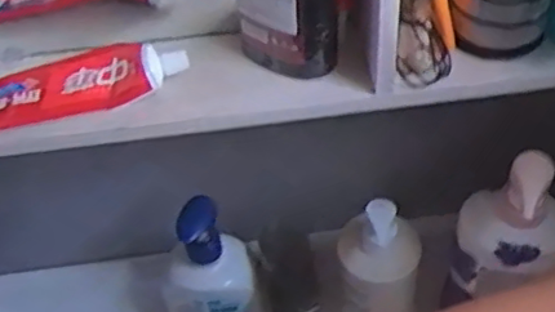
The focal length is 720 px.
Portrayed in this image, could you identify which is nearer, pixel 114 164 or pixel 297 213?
pixel 114 164

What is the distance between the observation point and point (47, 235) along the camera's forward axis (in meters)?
0.675

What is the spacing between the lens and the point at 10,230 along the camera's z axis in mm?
639

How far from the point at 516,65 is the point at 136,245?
16.43 inches

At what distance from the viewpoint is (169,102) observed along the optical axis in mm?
496

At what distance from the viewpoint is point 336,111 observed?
49.2cm

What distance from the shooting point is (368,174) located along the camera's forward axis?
0.699 m

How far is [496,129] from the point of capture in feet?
2.312

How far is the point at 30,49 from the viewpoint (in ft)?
1.830

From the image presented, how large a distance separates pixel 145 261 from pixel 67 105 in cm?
28.9

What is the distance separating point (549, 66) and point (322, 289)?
0.300 m

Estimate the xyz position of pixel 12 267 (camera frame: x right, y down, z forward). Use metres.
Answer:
(-0.263, 0.111, 0.729)

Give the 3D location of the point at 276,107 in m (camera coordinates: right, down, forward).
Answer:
(0.000, -0.033, 0.494)

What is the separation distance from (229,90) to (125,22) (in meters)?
0.121

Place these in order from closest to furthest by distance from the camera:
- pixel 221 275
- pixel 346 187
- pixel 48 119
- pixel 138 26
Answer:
1. pixel 48 119
2. pixel 138 26
3. pixel 221 275
4. pixel 346 187

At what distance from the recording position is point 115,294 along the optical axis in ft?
2.413

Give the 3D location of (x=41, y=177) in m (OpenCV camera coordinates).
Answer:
(-0.174, 0.015, 0.537)

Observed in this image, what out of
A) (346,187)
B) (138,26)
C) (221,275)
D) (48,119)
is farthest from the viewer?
(346,187)

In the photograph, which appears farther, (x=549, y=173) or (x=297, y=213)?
(x=297, y=213)

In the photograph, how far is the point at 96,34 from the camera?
1.843 feet

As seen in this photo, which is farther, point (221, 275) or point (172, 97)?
point (221, 275)

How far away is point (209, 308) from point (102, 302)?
141 millimetres

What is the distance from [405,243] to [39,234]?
335 mm
